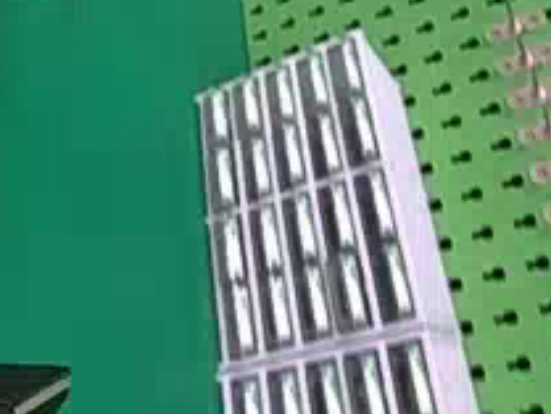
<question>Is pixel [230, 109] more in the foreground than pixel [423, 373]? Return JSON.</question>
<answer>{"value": false}</answer>
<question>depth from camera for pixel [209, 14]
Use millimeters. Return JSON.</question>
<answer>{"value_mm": 813}</answer>
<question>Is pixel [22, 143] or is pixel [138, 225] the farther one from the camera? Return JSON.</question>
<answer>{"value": "pixel [138, 225]"}</answer>
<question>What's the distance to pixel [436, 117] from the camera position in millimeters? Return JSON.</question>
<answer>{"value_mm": 714}</answer>
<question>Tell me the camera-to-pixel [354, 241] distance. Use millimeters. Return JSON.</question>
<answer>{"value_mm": 556}</answer>
